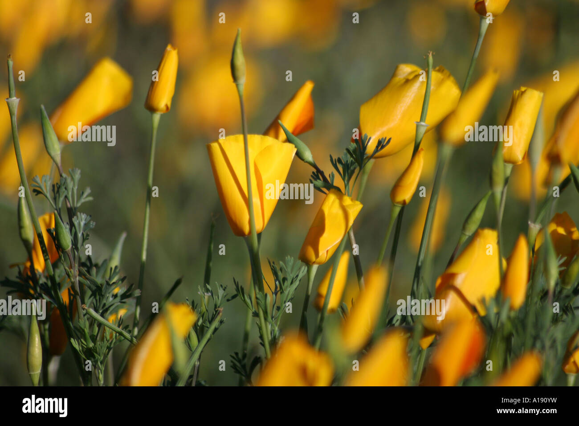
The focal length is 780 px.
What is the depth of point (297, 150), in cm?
24.3
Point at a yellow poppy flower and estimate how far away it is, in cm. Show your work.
Pixel: (407, 106)
Endpoints: (360, 137), (451, 75)
Size in the image = √((451 − 360)² + (137 − 75)²) = 110 px
Physical size ≈ 3.5 cm
Distance = focal length × physical size ÷ size in the image = 780 × 3.5 ÷ 110 = 24.8 cm
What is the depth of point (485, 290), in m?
0.229
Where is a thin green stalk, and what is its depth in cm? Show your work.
Pixel: (36, 224)
Endpoints: (8, 57), (84, 384)
Size in the image = √((84 − 8)² + (384 − 57)²) = 336 px
Physical size ≈ 9.8 cm
Distance = focal length × physical size ÷ size in the image = 780 × 9.8 ÷ 336 = 22.8 cm
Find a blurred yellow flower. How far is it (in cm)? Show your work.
Pixel: (468, 281)
Endpoints: (437, 331), (496, 231)
Size in the image = √((496 − 437)² + (331 − 231)²) = 116 px
Physical size ≈ 3.4 cm
Distance = focal length × physical size ÷ size in the image = 780 × 3.4 ÷ 116 = 22.9 cm
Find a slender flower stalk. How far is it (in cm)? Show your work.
Pixel: (252, 237)
Endpoints: (238, 28), (268, 358)
Size in the image = √((268 − 238)² + (358 − 28)²) = 331 px
Physical size ≈ 9.9 cm
Distance = focal length × physical size ÷ size in the image = 780 × 9.9 ÷ 331 = 23.3 cm
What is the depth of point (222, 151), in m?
0.241
